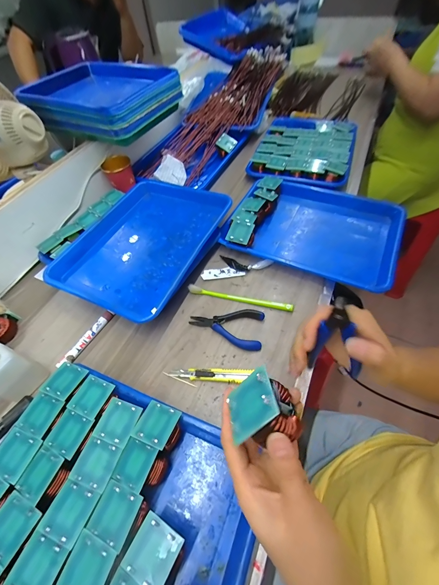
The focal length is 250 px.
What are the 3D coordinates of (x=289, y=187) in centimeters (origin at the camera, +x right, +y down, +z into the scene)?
(17.3, -26.0, 63.0)

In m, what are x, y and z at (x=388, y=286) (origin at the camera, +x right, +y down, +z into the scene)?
(0.279, -0.010, 0.421)

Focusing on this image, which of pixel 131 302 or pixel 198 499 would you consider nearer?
pixel 198 499

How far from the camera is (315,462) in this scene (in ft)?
1.34

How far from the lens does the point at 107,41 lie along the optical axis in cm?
145.4

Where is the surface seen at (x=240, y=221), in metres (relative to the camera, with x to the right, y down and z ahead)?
(0.043, -0.142, 0.512)

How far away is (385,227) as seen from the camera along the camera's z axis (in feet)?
1.79

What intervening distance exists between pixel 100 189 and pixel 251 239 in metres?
0.41

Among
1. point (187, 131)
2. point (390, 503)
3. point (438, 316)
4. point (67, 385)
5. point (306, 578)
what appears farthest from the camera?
point (438, 316)

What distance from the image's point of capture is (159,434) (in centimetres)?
30.3

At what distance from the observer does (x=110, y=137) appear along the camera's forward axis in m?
0.56

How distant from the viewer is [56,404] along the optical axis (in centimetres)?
33.9

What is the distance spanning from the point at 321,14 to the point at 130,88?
1605 mm

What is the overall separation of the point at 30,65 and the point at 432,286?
2160 millimetres

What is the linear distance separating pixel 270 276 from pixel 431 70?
1.08m

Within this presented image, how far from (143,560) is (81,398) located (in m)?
0.18

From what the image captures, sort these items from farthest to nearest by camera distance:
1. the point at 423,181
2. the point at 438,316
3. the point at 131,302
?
1. the point at 438,316
2. the point at 423,181
3. the point at 131,302

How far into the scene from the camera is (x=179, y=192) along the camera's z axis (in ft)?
1.98

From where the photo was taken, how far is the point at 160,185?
0.61 meters

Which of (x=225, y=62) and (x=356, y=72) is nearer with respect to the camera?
(x=225, y=62)

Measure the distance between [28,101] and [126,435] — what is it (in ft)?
2.55

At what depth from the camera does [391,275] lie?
435 millimetres

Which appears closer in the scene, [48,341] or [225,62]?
[48,341]
